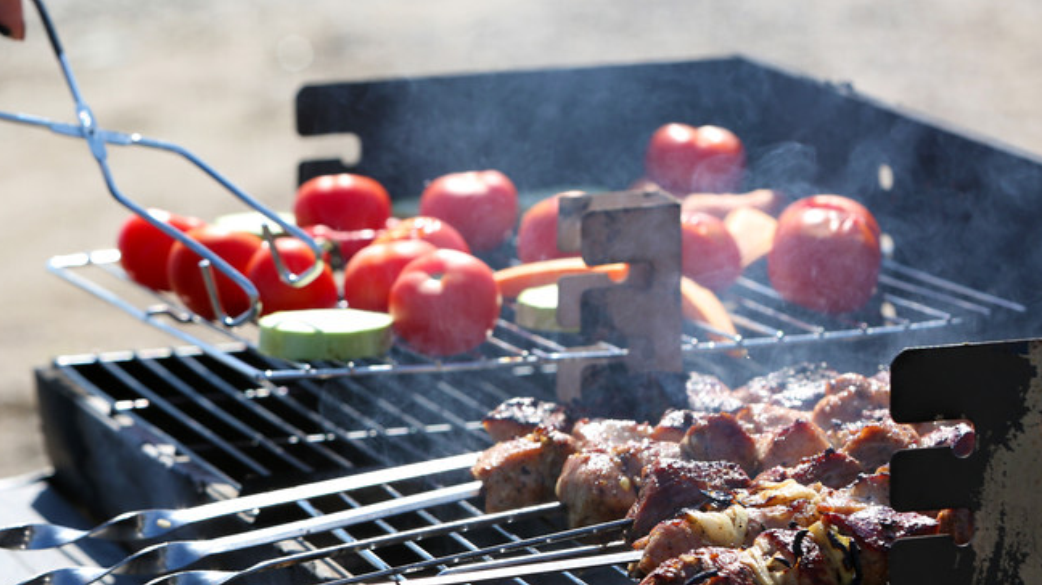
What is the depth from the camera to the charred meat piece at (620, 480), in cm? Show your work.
Edges: (557, 482), (680, 456)
Actual size across the view ~ 15.7 cm
Size in pixels = sqrt((680 - 557)**2 + (482 - 456)**2) = 126 px
Focal length ~ 1630 px
Depth = focal length * actual size / size in pixels = 1630 * 15.7 / 126 = 203.1 cm
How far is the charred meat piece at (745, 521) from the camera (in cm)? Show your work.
Edges: (634, 573), (886, 505)
Actual size across the view ~ 29.8 cm
Size in pixels = sqrt((886 - 634)**2 + (573 - 505)**2) = 261 px
Depth = focal length * actual size / size in pixels = 1630 * 29.8 / 261 = 186.1 cm
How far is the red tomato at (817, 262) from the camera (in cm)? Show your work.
Edges: (824, 195), (824, 313)
Actual size across the view ~ 19.9 cm
Size in pixels = 313 - 195 = 118 px
Depth = focal length * actual size / size in pixels = 1630 * 19.9 / 118 = 274.9 cm
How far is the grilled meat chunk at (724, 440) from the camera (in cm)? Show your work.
Edges: (681, 440), (759, 462)
Actual size across the view ~ 10.6 cm
Size in pixels = sqrt((759 - 681)**2 + (462 - 440)**2) = 81 px
Depth = focal length * actual size / size in pixels = 1630 * 10.6 / 81 = 213.3 cm
